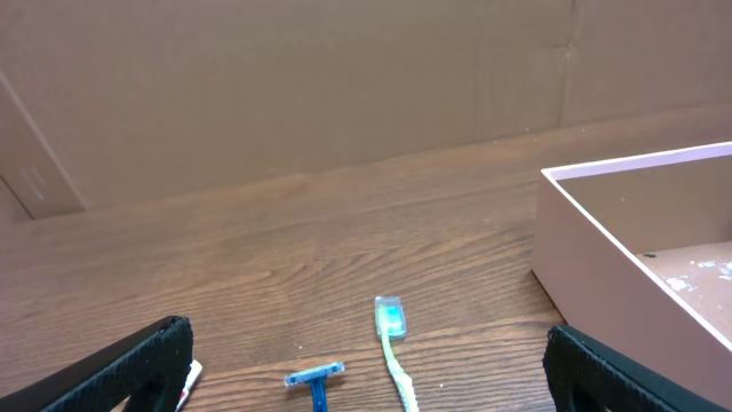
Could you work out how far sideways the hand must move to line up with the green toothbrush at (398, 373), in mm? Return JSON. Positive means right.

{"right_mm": 23}

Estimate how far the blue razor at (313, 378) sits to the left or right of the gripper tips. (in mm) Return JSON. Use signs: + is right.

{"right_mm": -37}

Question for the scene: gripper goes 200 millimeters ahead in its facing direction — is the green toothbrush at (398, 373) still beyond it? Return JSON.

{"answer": false}

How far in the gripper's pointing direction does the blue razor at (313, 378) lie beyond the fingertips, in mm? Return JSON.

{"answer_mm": 110}

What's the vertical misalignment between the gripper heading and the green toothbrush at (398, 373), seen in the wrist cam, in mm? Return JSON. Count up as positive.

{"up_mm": -150}

